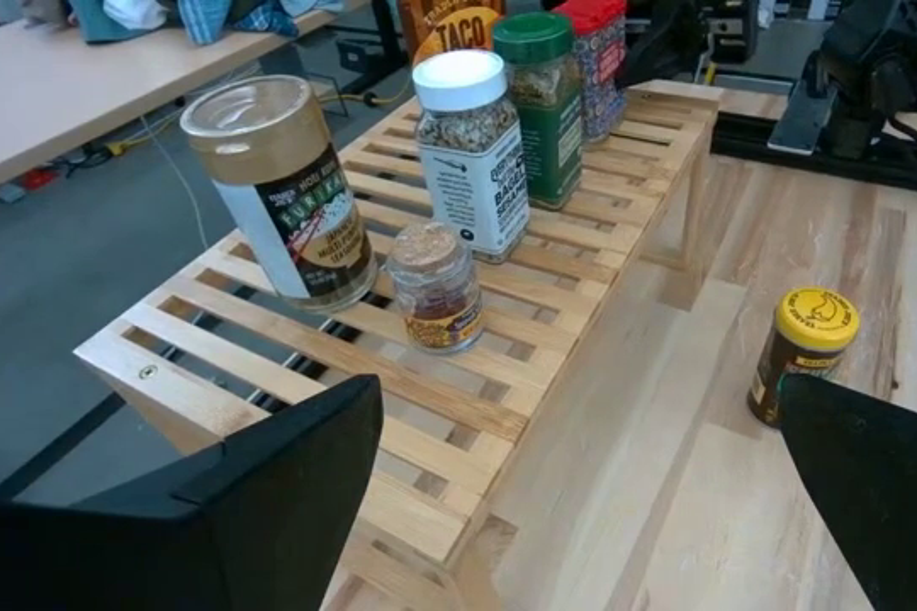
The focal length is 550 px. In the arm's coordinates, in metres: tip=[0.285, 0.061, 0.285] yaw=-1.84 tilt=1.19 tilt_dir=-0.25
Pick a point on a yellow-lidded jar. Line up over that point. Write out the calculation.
Yellow-lidded jar: at (814, 330)
Where the gripper would land: below the image
Error right in the image ≈ 0.168 m
Error up in the image ≈ 0.184 m
Image right, in the arm's axes = (cos(yaw), sin(yaw)) = (cos(-1.84), sin(-1.84)) = (-0.266, -0.964)
Image up, in the arm's axes = (-sin(yaw), cos(yaw)) = (0.964, -0.266)
Move = error right × image right + error up × image up = 0.168 × (-0.266, -0.964) + 0.184 × (0.964, -0.266) = (0.133, -0.211) m
Goal = tip + move = (0.285, 0.061) + (0.133, -0.211) = (0.418, -0.150) m
Distance to move = √(0.133² + (-0.211)²) = 0.249 m
Lined up to begin with (within 0.02 m)? 0.249 ≥ 0.02, so no
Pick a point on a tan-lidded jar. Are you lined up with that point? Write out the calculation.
Tan-lidded jar: at (255, 128)
Where the gripper would land: below the image
Error right in the image ≈ -0.121 m
Error up in the image ≈ 0.154 m
Image right, in the arm's axes = (cos(yaw), sin(yaw)) = (cos(-1.84), sin(-1.84)) = (-0.266, -0.964)
Image up, in the arm's axes = (-sin(yaw), cos(yaw)) = (0.964, -0.266)
Move = error right × image right + error up × image up = -0.121 × (-0.266, -0.964) + 0.154 × (0.964, -0.266) = (0.181, 0.076) m
Goal = tip + move = (0.285, 0.061) + (0.181, 0.076) = (0.466, 0.137) m
Distance to move = √(0.181² + 0.076²) = 0.196 m
Lined up (within 0.02 m)? 0.196 ≥ 0.02, so no
